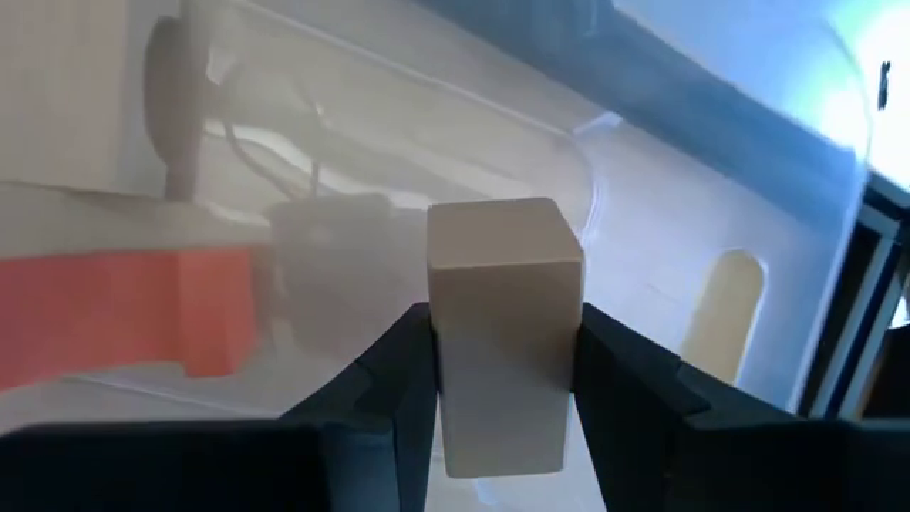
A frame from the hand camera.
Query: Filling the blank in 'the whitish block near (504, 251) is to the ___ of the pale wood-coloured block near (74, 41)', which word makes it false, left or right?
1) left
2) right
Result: 1
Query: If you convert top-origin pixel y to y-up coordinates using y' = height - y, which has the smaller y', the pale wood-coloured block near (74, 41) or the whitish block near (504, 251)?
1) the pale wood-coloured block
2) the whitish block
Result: 2
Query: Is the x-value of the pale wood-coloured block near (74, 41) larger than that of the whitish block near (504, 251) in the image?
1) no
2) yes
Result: 1
